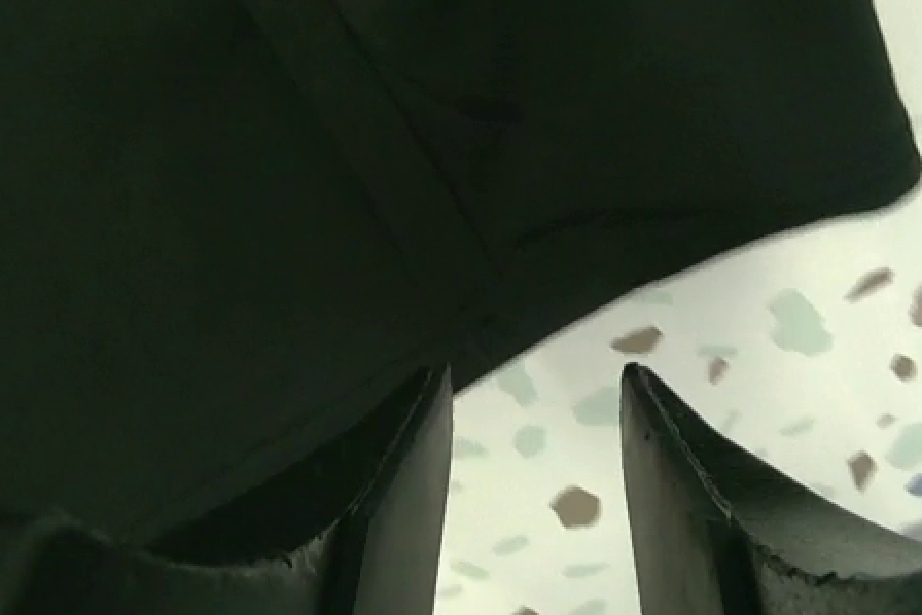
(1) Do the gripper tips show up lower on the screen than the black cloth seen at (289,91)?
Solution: yes
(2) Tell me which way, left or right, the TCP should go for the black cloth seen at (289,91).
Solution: left
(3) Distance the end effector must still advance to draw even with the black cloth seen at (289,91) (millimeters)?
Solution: 45 mm
